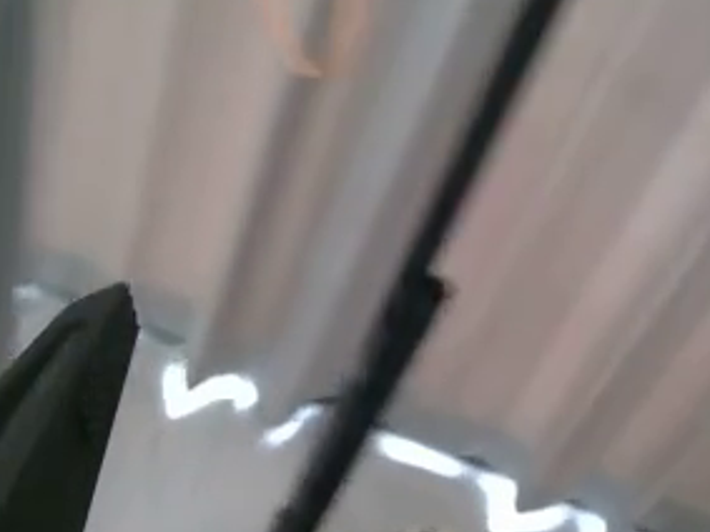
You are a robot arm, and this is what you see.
- In three-dimensional space, how far apart are pixel [355, 279] and pixel [224, 116]?
a) 0.30 m
b) 0.59 m
- a
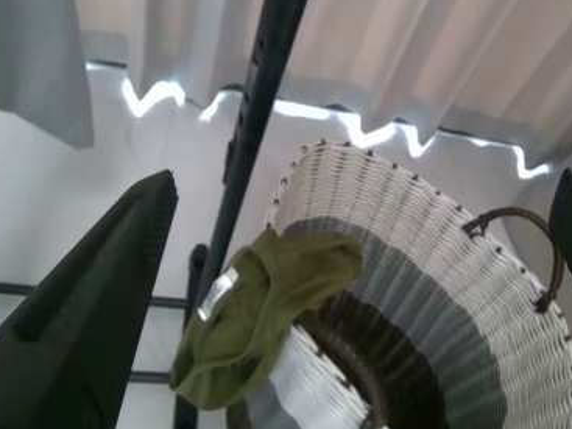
- In three-dimensional space, how far apart are pixel [8, 148] and pixel [507, 80]?
a) 0.71 m
b) 1.23 m
c) 2.14 m
d) 0.41 m
- b
